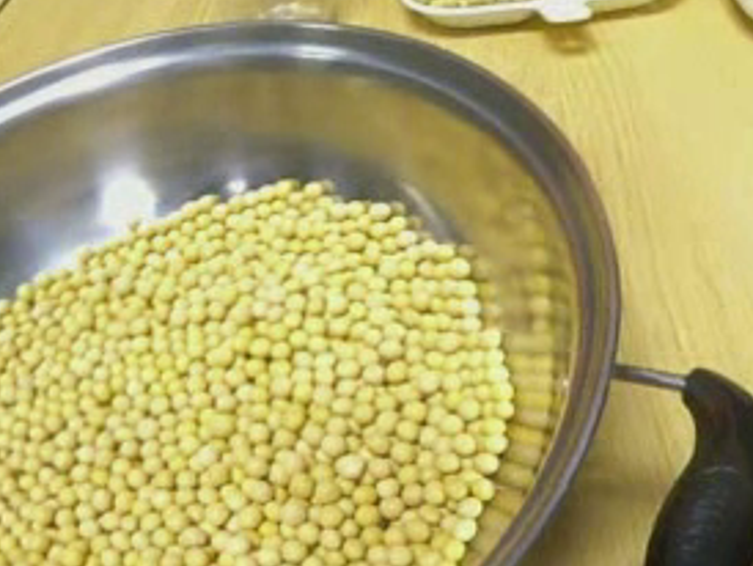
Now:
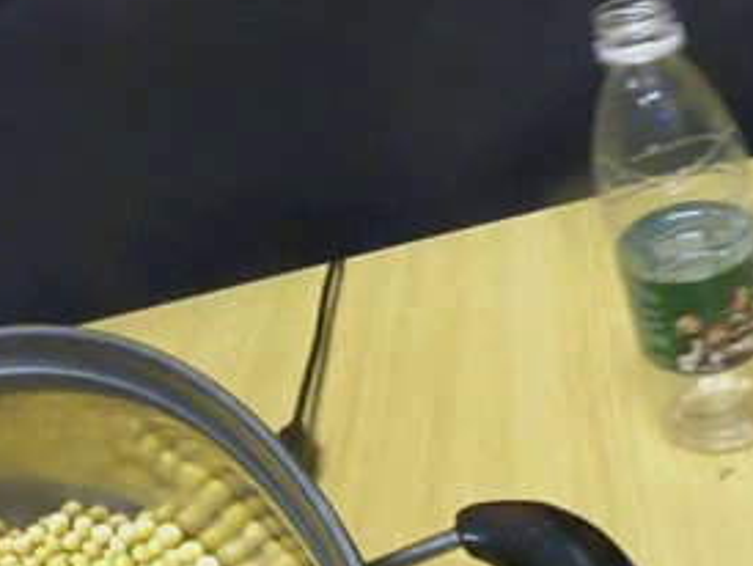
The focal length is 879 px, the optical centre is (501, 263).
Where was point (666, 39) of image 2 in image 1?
out of view
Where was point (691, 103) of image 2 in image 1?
out of view
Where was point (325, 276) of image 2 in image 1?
out of view
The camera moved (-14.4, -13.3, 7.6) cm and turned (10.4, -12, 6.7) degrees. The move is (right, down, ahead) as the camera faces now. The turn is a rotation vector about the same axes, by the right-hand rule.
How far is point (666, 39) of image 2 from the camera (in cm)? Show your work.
Same point in image 1: out of view, so can't triangulate
Depth ≈ 30.4 cm
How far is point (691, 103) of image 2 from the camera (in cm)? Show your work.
Same point in image 1: out of view, so can't triangulate
Depth ≈ 31.6 cm
